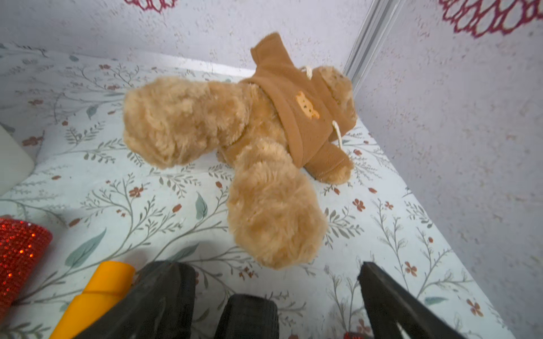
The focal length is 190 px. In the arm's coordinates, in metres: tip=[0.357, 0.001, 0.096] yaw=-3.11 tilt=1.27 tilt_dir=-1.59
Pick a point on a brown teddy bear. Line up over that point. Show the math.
Brown teddy bear: at (268, 119)
Going straight down, the gripper lands at: (258, 300)
Gap right in the image ≈ -0.002 m
Gap up in the image ≈ 0.146 m
Image right, in the arm's axes = (cos(yaw), sin(yaw)) = (cos(-3.11), sin(-3.11)) = (-1.000, -0.032)
Image up, in the arm's axes = (-sin(yaw), cos(yaw)) = (0.032, -1.000)
Move = gap right × image right + gap up × image up = -0.002 × (-1.000, -0.032) + 0.146 × (0.032, -1.000) = (0.007, -0.146) m
Goal = tip + move = (0.357, 0.001) + (0.007, -0.146) = (0.364, -0.145) m
Distance to move = √(0.007² + (-0.146)²) = 0.146 m
Lined up before the move (within 0.02 m)? 0.146 ≥ 0.02, so no
